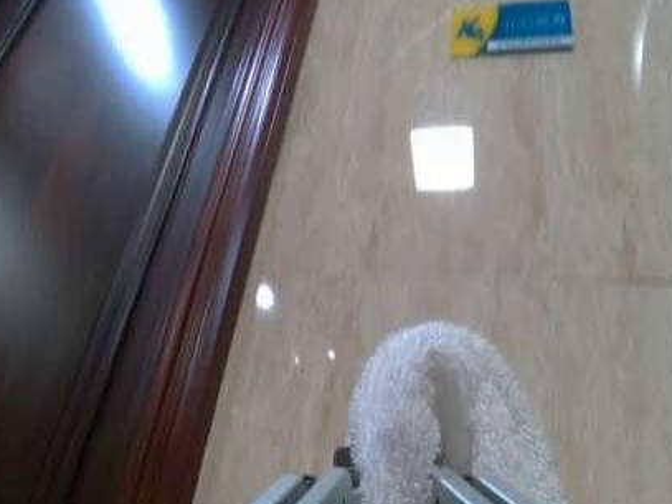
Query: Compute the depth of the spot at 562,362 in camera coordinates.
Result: ~35.6 centimeters.
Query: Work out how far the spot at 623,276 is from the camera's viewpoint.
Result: ~37.8 centimeters.
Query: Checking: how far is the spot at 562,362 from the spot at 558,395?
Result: ~2.0 centimeters.
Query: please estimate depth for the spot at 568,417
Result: ~33.6 centimeters.
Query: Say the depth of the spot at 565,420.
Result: ~33.5 centimeters.
